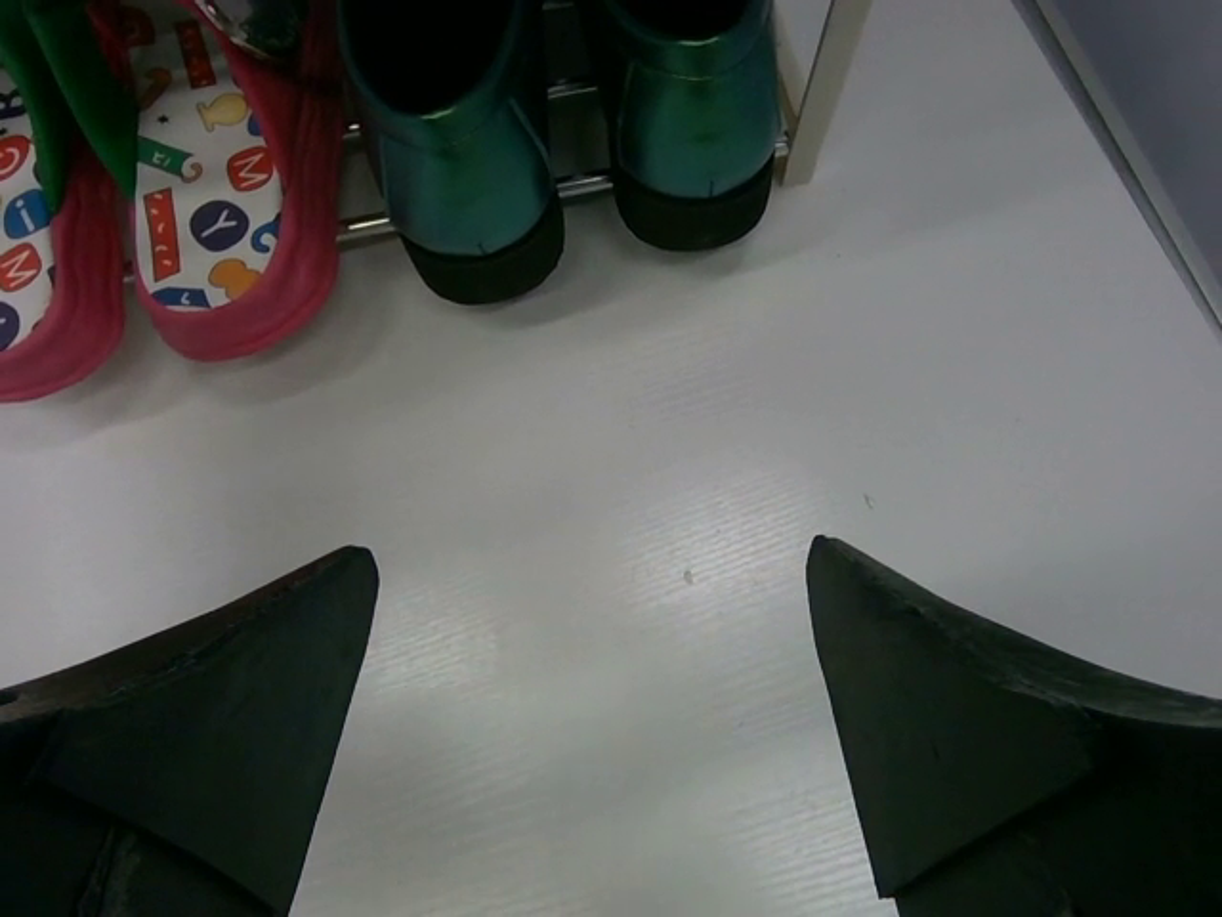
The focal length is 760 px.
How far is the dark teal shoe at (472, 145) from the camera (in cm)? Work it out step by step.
Real size: about 6.5 cm
Edge pixels: (372, 156), (544, 138)
Size in the image = sqrt((544 - 372)^2 + (156 - 138)^2) = 173 px
Depth = focal length * real size / size in the image = 760 * 6.5 / 173 = 28.6 cm
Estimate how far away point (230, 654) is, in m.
0.094
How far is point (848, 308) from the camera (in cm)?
37.4
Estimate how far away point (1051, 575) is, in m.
0.339
